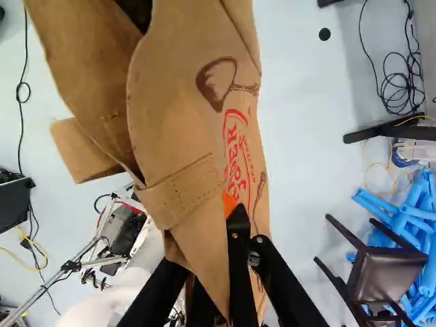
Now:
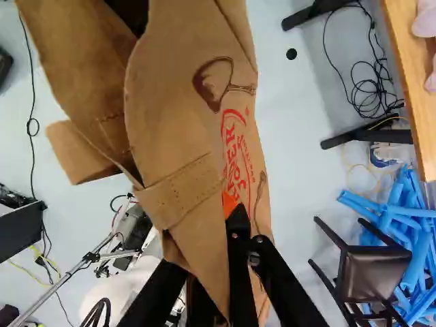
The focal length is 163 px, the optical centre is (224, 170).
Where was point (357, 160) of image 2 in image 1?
[378, 158]
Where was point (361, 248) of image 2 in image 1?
[378, 249]
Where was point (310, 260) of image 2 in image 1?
[316, 258]
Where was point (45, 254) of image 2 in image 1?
[32, 236]
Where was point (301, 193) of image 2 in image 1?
[315, 189]
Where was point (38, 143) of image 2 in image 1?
[28, 112]
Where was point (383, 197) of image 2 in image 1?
[396, 198]
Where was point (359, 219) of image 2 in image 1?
[370, 219]
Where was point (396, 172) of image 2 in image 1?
[414, 173]
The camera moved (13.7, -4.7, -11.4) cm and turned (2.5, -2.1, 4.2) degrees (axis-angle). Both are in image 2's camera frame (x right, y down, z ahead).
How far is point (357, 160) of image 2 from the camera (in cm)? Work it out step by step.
Match in image 1: (378, 158)
Lens distortion: small
With the camera's turn undone = (378, 158) rotated by (-2.5, 2.1, -4.2) degrees = (388, 153)
Disparity in x = 388 - 357 = 31 px
Pixels from centre = 388 - 224 = 164 px
Depth = (focal length × move right - pixels from centre × move ahead) / disparity = (163 × 13.7 - 164 × (-11.4)) / 31 = (2233.1 - (-1869.6)) / 31 = 4102.7 / 31 = 132.3 cm
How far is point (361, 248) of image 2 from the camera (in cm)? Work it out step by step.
Match in image 1: (378, 249)
Lens distortion: too large to triangulate
Depth ≈ 100.3 cm
